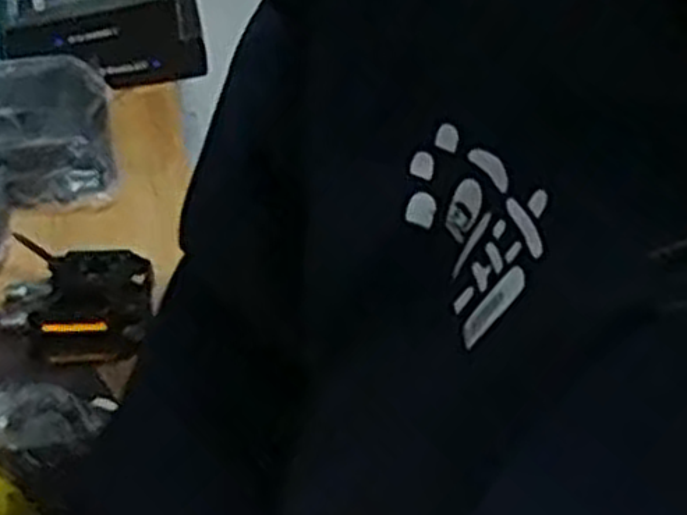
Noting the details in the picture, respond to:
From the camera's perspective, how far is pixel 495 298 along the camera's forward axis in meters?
0.264

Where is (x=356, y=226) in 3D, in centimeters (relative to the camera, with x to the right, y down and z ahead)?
(0.4, -1.0, 33.2)

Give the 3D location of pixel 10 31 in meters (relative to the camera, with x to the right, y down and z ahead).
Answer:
(-0.291, -0.197, 0.883)

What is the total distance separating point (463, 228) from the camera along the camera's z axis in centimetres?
30.4

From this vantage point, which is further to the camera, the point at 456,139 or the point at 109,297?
the point at 109,297

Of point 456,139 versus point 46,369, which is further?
point 46,369

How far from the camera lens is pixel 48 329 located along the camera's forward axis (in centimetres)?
74.1

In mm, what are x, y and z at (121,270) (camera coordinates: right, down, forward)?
(-165, 10, 772)

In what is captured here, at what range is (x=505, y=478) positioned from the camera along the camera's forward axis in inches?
9.32

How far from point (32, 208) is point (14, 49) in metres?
0.159

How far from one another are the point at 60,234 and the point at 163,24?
0.237 meters

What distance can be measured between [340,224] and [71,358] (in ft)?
1.468

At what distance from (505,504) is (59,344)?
0.553 m

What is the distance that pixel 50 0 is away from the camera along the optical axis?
916mm

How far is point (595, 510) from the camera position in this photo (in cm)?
22.4

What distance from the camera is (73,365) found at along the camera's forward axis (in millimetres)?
730

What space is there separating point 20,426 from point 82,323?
4.52 inches

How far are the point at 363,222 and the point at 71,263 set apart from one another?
1.603ft

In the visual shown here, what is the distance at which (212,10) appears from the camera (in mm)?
976

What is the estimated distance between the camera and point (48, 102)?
876mm
